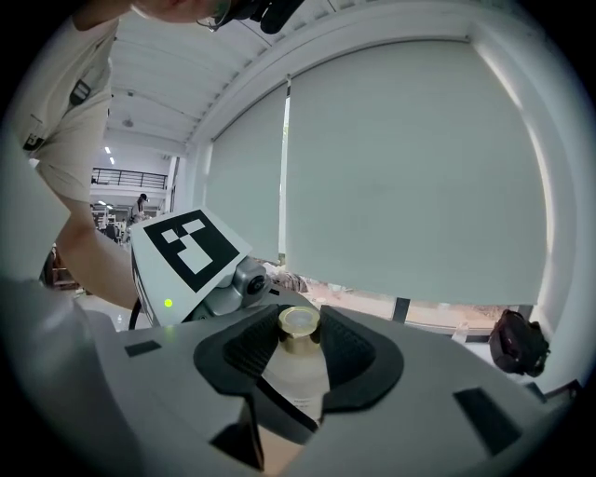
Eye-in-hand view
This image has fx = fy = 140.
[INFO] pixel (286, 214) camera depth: 42 in
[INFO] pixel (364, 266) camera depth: 29 in
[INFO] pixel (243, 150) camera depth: 56 in
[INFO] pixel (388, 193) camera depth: 26 in
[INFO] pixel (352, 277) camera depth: 31 in
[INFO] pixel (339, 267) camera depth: 32 in
